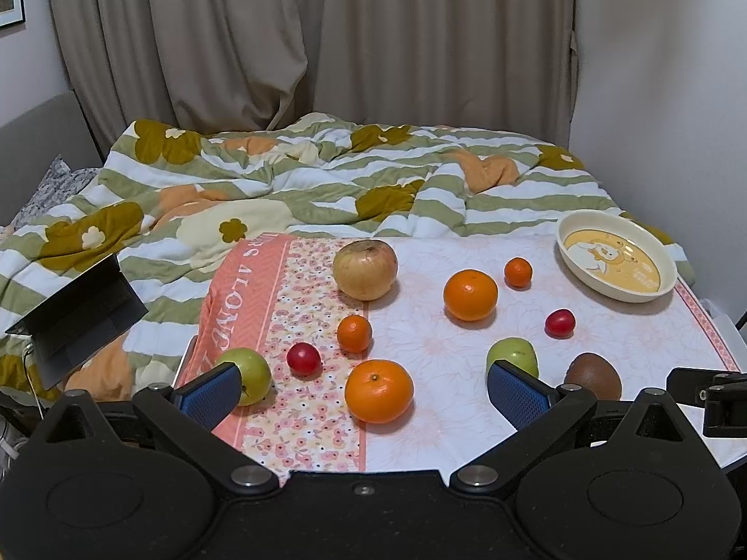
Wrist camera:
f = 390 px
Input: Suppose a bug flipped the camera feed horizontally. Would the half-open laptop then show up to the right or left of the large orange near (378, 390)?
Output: Right
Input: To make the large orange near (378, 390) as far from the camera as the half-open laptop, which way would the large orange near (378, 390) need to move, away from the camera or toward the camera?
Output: Away from the camera
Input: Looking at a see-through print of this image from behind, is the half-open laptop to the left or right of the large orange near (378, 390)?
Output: Right
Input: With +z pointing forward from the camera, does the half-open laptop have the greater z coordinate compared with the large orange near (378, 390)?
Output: Yes
